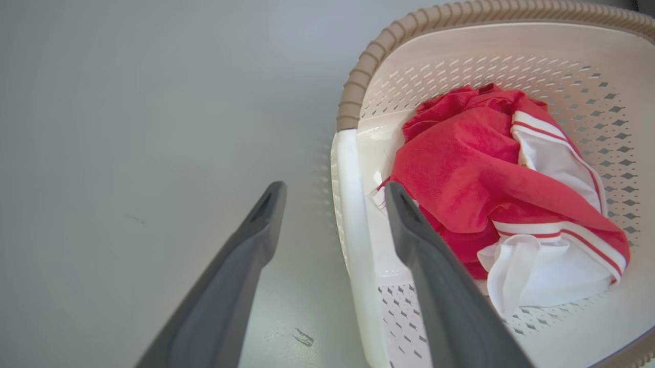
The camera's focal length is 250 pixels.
From this vantage point, how far off is pixel (256, 109)?
10.2 in from the camera.
From this vantage point, how far off is pixel (419, 73)?
7.5 in from the camera.
From this vantage point, how far off is pixel (227, 59)?
10.2 in from the camera.
From this vantage point, how far off is the garment at (460, 168)?
7.1 in from the camera.
